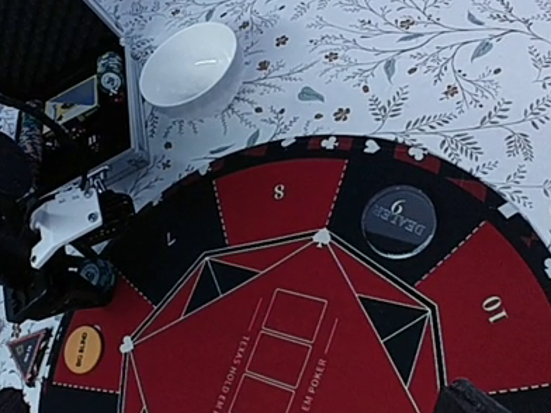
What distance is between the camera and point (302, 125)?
463mm

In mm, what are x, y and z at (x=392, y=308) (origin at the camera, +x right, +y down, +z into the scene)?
(88, 76, 347)

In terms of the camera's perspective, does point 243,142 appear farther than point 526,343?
Yes

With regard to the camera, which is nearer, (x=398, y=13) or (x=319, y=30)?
(x=398, y=13)

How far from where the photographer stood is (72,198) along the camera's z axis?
0.375m

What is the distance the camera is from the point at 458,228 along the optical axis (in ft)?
1.168

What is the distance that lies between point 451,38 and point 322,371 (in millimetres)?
337

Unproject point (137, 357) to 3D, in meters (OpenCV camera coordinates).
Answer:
(-0.122, 0.138, 0.405)

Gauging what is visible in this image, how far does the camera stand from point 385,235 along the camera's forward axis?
1.230ft

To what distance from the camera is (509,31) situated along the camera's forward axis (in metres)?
0.420

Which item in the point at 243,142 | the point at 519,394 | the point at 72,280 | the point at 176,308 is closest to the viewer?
the point at 519,394

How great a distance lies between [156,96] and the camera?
0.483 m

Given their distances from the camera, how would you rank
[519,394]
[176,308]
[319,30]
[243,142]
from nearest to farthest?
[519,394], [176,308], [243,142], [319,30]

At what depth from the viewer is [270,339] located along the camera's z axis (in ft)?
1.218

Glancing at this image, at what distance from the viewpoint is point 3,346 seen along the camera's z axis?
0.474m

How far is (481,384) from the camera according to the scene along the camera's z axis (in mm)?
298

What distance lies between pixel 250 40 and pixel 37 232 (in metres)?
0.335

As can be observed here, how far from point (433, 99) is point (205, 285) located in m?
0.266

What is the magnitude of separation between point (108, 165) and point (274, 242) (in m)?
0.216

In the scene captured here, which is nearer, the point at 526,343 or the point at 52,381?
the point at 526,343

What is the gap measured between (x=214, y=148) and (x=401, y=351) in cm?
28.0

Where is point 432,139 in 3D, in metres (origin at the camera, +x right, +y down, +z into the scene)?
(0.137, -0.056, 0.402)

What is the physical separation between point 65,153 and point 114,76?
4.68 inches
